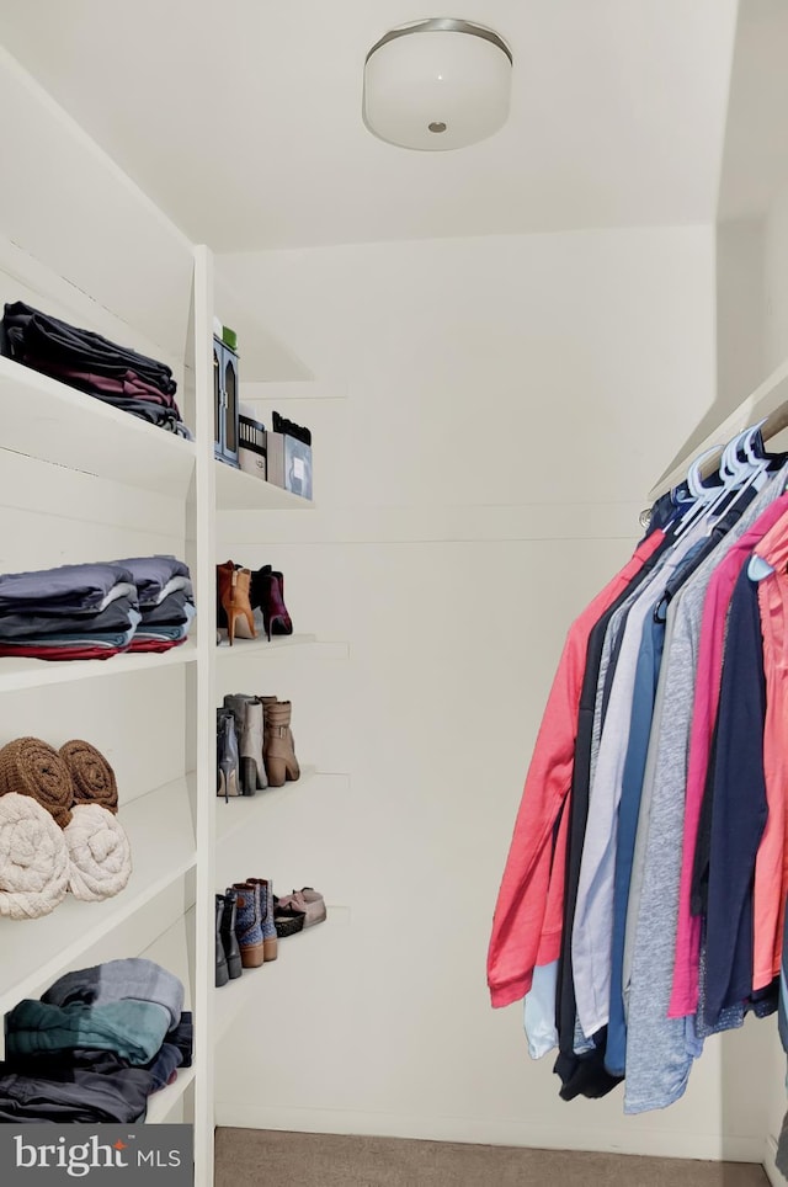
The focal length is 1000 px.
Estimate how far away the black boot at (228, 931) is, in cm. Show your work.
Opposite edges: (229, 889), (229, 981)
Physical size ≈ 18.9 cm
Size in the image = 981 − 889 = 92 px
Depth = focal length × physical size / size in the image = 1000 × 18.9 / 92 = 205.4 cm
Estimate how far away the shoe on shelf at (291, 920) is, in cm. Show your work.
Opposite edges: (278, 898), (278, 938)
Physical size ≈ 9.7 cm
Size in the image = 938 − 898 = 40 px
Depth = focal length × physical size / size in the image = 1000 × 9.7 / 40 = 242.5 cm
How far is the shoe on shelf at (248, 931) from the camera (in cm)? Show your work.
Opposite edges: (245, 882), (252, 968)
Physical size ≈ 18.6 cm
Size in the image = √((252 − 245)² + (968 − 882)²) = 86 px
Depth = focal length × physical size / size in the image = 1000 × 18.6 / 86 = 216.3 cm
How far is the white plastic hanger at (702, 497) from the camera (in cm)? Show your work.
Opposite edges: (723, 446), (678, 535)
Physical size ≈ 16.5 cm
Size in the image = √((723 − 678)² + (535 − 446)²) = 100 px
Depth = focal length × physical size / size in the image = 1000 × 16.5 / 100 = 165.0 cm
